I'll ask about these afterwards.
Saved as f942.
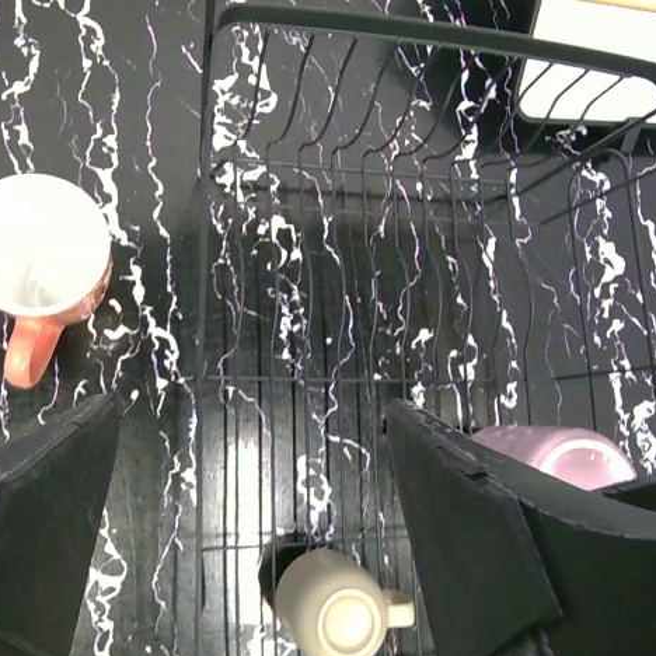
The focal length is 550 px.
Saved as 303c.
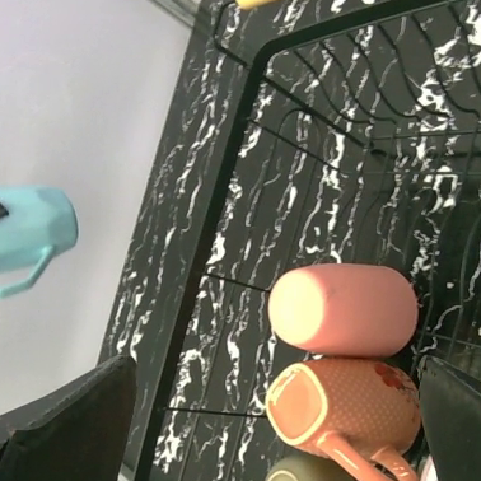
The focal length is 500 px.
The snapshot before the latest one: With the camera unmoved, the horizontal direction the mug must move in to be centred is right.
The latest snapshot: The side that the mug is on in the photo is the right.
